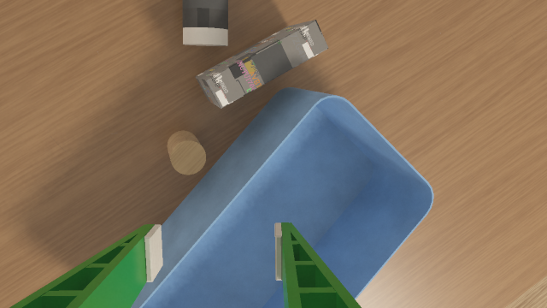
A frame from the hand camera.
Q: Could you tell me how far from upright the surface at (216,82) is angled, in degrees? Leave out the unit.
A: 90
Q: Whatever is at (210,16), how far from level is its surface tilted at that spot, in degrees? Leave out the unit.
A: 5
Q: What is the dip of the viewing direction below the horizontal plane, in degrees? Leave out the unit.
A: 70
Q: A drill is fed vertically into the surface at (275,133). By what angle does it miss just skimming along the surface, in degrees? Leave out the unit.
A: 0
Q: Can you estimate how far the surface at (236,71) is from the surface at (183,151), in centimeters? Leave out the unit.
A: 8.8
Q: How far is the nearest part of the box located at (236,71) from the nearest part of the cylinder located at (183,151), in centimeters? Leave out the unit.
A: 3.8
